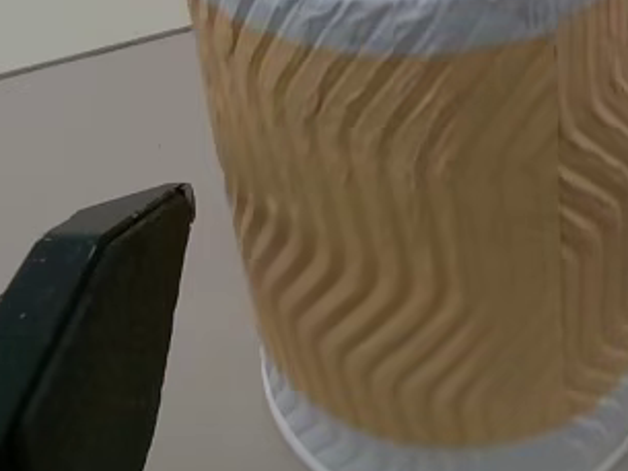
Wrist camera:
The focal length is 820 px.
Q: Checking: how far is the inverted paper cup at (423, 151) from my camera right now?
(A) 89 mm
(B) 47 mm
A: A
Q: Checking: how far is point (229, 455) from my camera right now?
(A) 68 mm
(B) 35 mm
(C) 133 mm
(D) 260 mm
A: C
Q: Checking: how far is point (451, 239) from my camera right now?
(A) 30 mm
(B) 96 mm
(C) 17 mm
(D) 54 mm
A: B
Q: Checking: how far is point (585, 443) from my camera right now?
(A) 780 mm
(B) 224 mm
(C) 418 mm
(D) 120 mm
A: D
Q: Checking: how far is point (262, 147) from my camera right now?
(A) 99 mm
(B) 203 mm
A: A
